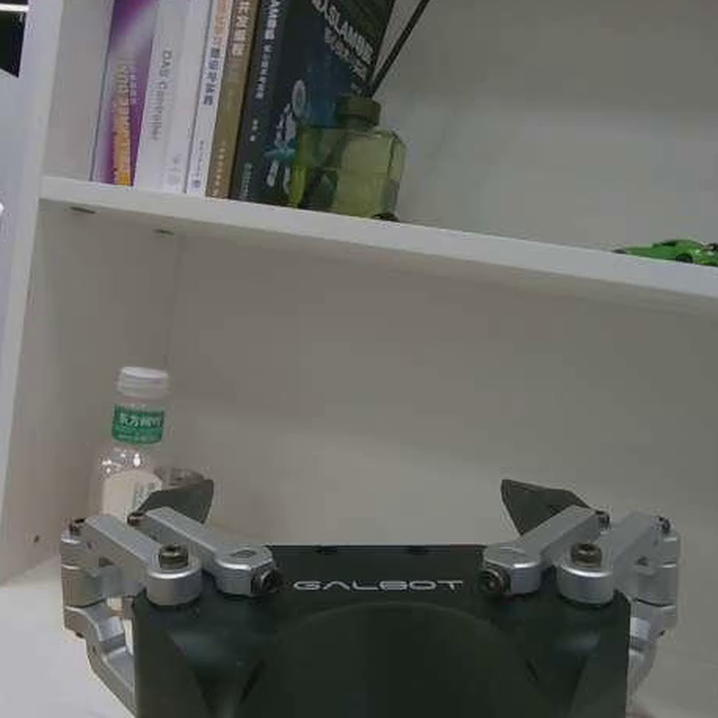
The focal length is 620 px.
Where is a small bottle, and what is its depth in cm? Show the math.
Location: (350, 165)
Endpoints: (296, 147), (403, 163)
Size in pixels = sqrt((403 - 296)^2 + (163 - 147)^2) = 108 px
Real size ≈ 9.5 cm
Distance from the camera = focal length * real size / size in pixels = 620 * 9.5 / 108 = 54.5 cm
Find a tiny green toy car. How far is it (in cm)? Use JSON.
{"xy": [695, 251], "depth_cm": 41.2}
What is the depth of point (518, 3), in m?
0.607
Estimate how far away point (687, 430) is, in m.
0.588
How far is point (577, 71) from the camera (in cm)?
59.6
